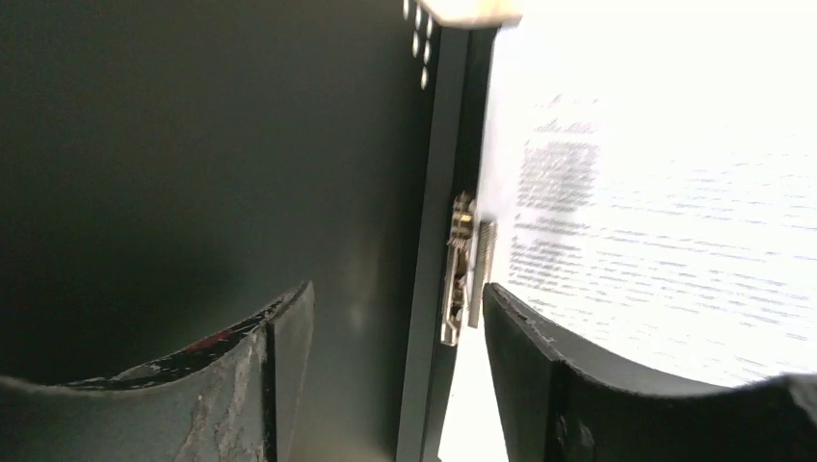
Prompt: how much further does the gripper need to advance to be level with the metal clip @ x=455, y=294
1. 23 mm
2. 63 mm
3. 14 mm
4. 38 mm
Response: 2

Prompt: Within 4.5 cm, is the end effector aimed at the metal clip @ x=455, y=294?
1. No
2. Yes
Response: 1

